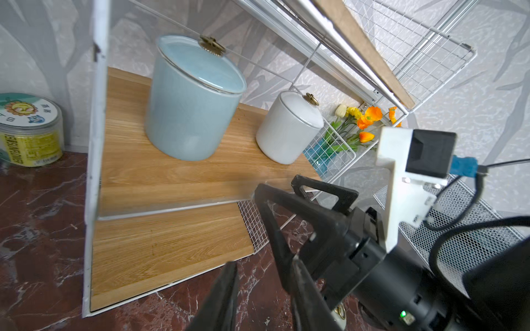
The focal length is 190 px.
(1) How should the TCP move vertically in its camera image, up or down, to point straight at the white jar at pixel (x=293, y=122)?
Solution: up
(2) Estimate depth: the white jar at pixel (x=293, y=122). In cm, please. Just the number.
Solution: 23.8
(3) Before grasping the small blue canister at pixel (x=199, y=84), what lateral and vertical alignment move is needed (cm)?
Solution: 5.0 to the left / 7.5 up
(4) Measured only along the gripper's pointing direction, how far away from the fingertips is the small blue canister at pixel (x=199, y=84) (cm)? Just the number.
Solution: 9.4
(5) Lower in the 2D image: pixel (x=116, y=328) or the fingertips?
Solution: pixel (x=116, y=328)
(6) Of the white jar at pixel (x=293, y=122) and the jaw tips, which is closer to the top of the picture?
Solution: the white jar at pixel (x=293, y=122)
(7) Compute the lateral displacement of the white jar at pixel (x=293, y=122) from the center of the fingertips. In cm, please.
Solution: 3.8 to the right
